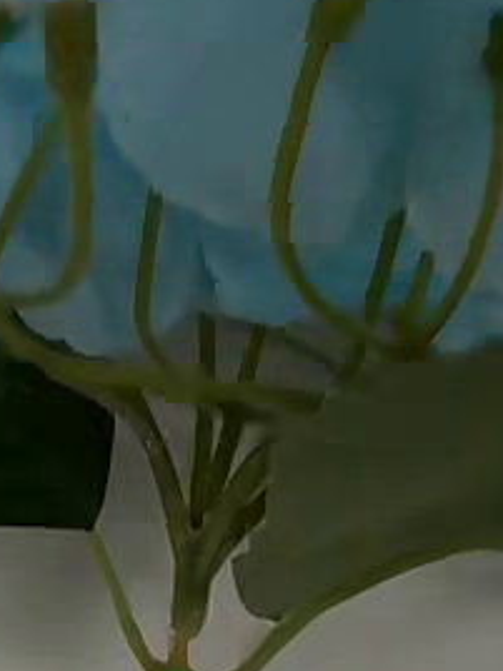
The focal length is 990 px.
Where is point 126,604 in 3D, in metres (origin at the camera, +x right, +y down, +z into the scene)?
(-0.019, 0.041, 0.147)

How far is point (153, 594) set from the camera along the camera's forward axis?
0.147 metres

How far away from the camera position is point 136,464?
0.144 metres

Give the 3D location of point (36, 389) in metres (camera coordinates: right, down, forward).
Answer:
(-0.025, 0.006, 0.113)

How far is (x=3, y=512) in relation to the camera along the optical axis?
4.38 inches

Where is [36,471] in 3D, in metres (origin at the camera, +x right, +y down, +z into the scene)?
(-0.025, 0.016, 0.112)

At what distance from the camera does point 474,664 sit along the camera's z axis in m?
0.148

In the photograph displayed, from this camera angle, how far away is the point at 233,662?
14.8cm

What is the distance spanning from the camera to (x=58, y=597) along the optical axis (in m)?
0.148

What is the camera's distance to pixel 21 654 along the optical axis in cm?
14.9

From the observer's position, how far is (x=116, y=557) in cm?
14.6

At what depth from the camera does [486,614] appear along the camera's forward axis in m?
0.147
